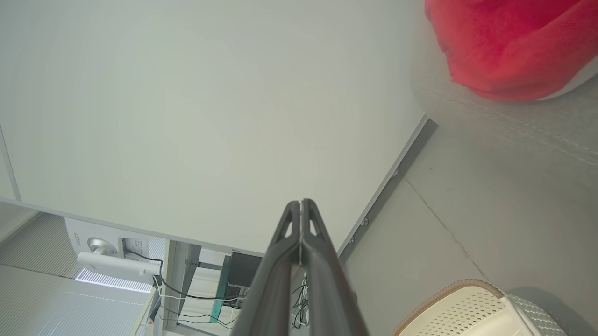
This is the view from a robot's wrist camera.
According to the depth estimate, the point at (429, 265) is 63 cm from the camera.
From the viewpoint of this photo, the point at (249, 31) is 55 cm away.
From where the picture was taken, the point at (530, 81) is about 14 cm away.
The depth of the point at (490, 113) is 21 cm.
